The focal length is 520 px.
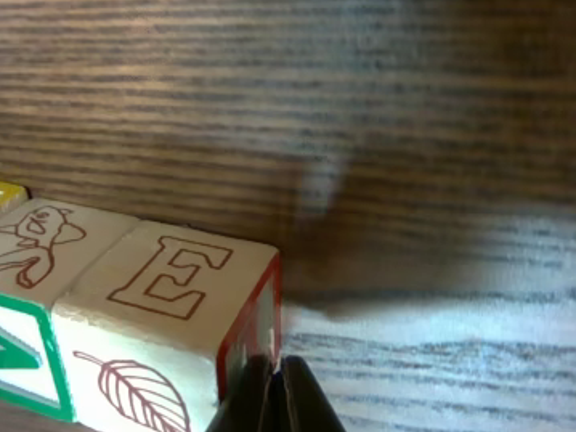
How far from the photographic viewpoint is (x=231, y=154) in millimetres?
96

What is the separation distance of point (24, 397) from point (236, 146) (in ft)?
0.21

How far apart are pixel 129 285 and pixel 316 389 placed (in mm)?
37

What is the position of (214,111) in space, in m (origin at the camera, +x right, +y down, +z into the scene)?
(-0.013, -0.019, 0.092)

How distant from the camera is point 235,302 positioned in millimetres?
88

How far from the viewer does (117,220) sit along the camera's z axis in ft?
0.36

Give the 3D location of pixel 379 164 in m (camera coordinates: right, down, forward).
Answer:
(0.015, -0.009, 0.087)

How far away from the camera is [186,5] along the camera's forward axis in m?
0.08

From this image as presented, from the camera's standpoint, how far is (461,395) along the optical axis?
10.6cm

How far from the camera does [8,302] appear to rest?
8.9 centimetres

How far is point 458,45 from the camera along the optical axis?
7.5 cm

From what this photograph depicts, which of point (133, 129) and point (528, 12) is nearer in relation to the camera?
point (528, 12)

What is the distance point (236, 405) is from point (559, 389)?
0.204 ft

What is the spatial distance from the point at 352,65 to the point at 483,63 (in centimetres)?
1.9

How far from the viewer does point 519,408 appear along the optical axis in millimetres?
103

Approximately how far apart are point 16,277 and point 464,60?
0.08 metres

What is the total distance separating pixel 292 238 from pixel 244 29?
0.129 feet

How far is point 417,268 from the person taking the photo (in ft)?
0.31

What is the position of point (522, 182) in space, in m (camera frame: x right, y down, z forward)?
(0.036, -0.005, 0.081)

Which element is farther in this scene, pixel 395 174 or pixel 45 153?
pixel 45 153

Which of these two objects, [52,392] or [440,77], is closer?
[440,77]
